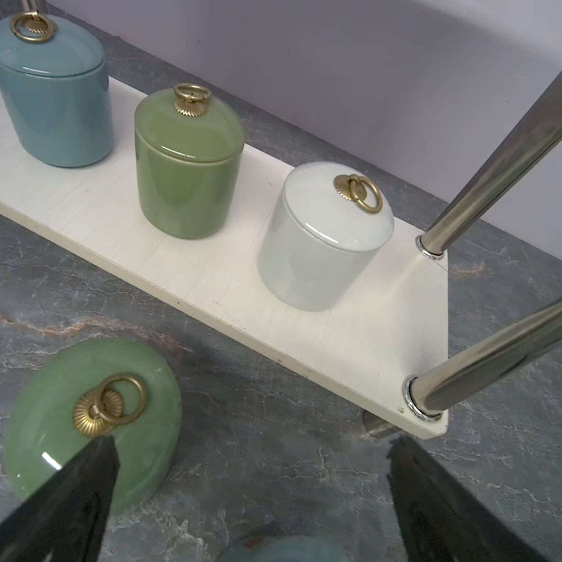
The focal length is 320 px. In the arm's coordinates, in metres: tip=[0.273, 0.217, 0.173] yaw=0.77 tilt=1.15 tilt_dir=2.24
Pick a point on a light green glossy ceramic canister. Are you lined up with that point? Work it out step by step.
Light green glossy ceramic canister: pixel (112, 371)
Spot straight below the gripper: (201, 508)
Offset right in the picture: about -0.059 m
Offset up in the picture: about 0.046 m
Picture right, in the arm's axes = (cos(yaw), sin(yaw)) = (cos(0.77), sin(0.77)) = (0.718, 0.696)
Picture up, in the arm's axes = (-sin(yaw), cos(yaw)) = (-0.696, 0.718)
Move = offset right * picture right + offset up * picture up = -0.059 * (0.718, 0.696) + 0.046 * (-0.696, 0.718) = (-0.074, -0.008) m
New position = tip + move = (0.273, 0.217) + (-0.074, -0.008) = (0.199, 0.209) m
Distance to move = sqrt((-0.074)^2 + (-0.008)^2) = 0.074 m
Lined up (within 0.02 m)? 0.074 >= 0.02, so no
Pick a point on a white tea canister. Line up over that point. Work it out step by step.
White tea canister: pixel (333, 221)
Spot straight below the gripper: (201, 508)
Offset right in the picture: about 0.052 m
Offset up in the picture: about 0.121 m
Picture right, in the arm's axes = (cos(yaw), sin(yaw)) = (cos(0.77), sin(0.77)) = (0.718, 0.696)
Picture up, in the arm's axes = (-sin(yaw), cos(yaw)) = (-0.696, 0.718)
Move = offset right * picture right + offset up * picture up = 0.052 * (0.718, 0.696) + 0.121 * (-0.696, 0.718) = (-0.047, 0.123) m
New position = tip + move = (0.273, 0.217) + (-0.047, 0.123) = (0.226, 0.340) m
Distance to move = sqrt((-0.047)^2 + 0.123^2) = 0.132 m
Lined up already (within 0.02 m)? 0.132 >= 0.02, so no
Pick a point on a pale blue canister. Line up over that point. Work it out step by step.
Pale blue canister: pixel (49, 65)
Spot straight below the gripper: (201, 508)
Offset right in the picture: about -0.137 m
Offset up in the picture: about 0.212 m
Picture right, in the arm's axes = (cos(yaw), sin(yaw)) = (cos(0.77), sin(0.77)) = (0.718, 0.696)
Picture up, in the arm's axes = (-sin(yaw), cos(yaw)) = (-0.696, 0.718)
Move = offset right * picture right + offset up * picture up = -0.137 * (0.718, 0.696) + 0.212 * (-0.696, 0.718) = (-0.246, 0.057) m
New position = tip + move = (0.273, 0.217) + (-0.246, 0.057) = (0.027, 0.274) m
Distance to move = sqrt((-0.246)^2 + 0.057^2) = 0.253 m
Lined up already (within 0.02 m)? 0.253 >= 0.02, so no
